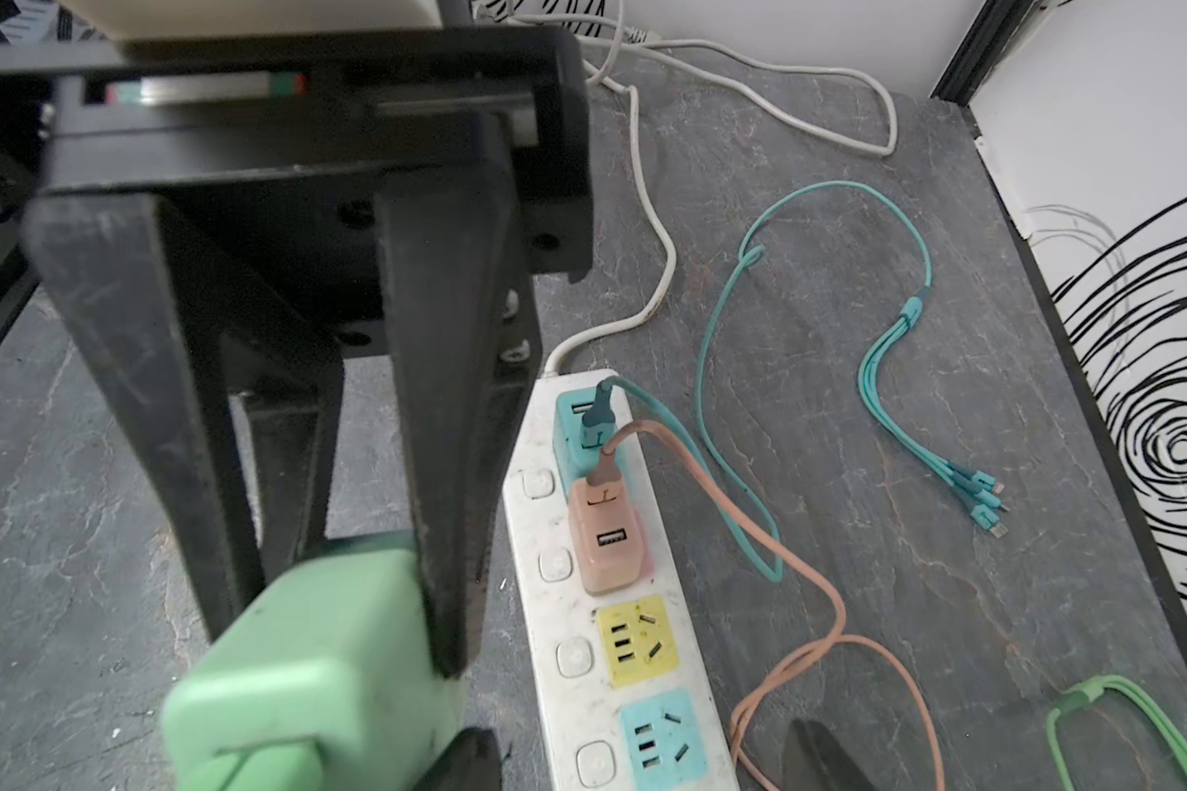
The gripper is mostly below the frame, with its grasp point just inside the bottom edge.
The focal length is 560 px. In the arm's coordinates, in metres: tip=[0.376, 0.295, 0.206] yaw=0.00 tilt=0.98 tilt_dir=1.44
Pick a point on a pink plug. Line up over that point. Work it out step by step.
Pink plug: pixel (610, 542)
Spot straight below the gripper: (566, 756)
Offset right in the picture ≈ 0.010 m
Offset up in the picture ≈ 0.075 m
Picture right, in the arm's axes = (cos(yaw), sin(yaw)) = (cos(0.00), sin(0.00)) = (1.000, 0.000)
Picture up, in the arm's axes = (-sin(yaw), cos(yaw)) = (0.000, 1.000)
Move = offset right × picture right + offset up × picture up = 0.010 × (1.000, 0.000) + 0.075 × (0.000, 1.000) = (0.010, 0.075) m
Goal = tip + move = (0.376, 0.295) + (0.010, 0.075) = (0.386, 0.370) m
Distance to move = √(0.010² + 0.075²) = 0.076 m
Lined up already (within 0.02 m)? 0.076 ≥ 0.02, so no
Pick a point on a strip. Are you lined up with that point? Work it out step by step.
Strip: pixel (593, 713)
Spot straight below the gripper: (566, 756)
Offset right in the picture ≈ 0.011 m
Offset up in the picture ≈ 0.016 m
Picture right, in the arm's axes = (cos(yaw), sin(yaw)) = (cos(0.00), sin(0.00)) = (1.000, 0.000)
Picture up, in the arm's axes = (-sin(yaw), cos(yaw)) = (0.000, 1.000)
Move = offset right × picture right + offset up × picture up = 0.011 × (1.000, 0.000) + 0.016 × (0.000, 1.000) = (0.011, 0.016) m
Goal = tip + move = (0.376, 0.295) + (0.011, 0.016) = (0.387, 0.311) m
Distance to move = √(0.011² + 0.016²) = 0.019 m
Lined up (within 0.02 m)? 0.019 < 0.02, so yes
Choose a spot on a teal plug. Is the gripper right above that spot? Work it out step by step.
Teal plug: pixel (577, 432)
Spot straight below the gripper: (566, 756)
Offset right in the picture ≈ -0.007 m
Offset up in the picture ≈ 0.122 m
Picture right, in the arm's axes = (cos(yaw), sin(yaw)) = (cos(0.00), sin(0.00)) = (1.000, 0.000)
Picture up, in the arm's axes = (-sin(yaw), cos(yaw)) = (0.000, 1.000)
Move = offset right × picture right + offset up × picture up = -0.007 × (1.000, 0.000) + 0.122 × (0.000, 1.000) = (-0.007, 0.122) m
Goal = tip + move = (0.376, 0.295) + (-0.007, 0.122) = (0.369, 0.417) m
Distance to move = √((-0.007)² + 0.122²) = 0.122 m
Lined up (within 0.02 m)? 0.122 ≥ 0.02, so no
